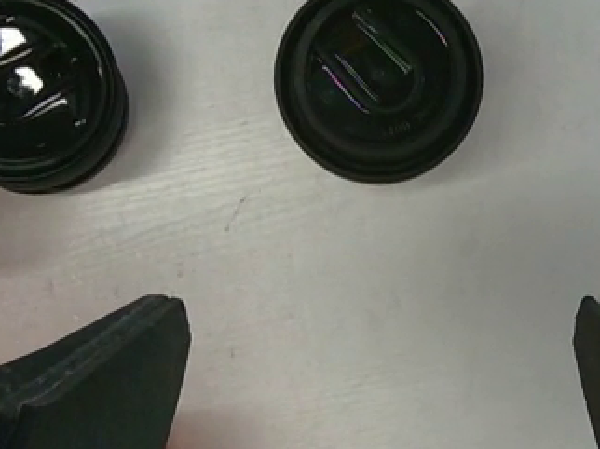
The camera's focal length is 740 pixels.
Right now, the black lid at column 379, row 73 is 7 in from the gripper tips.
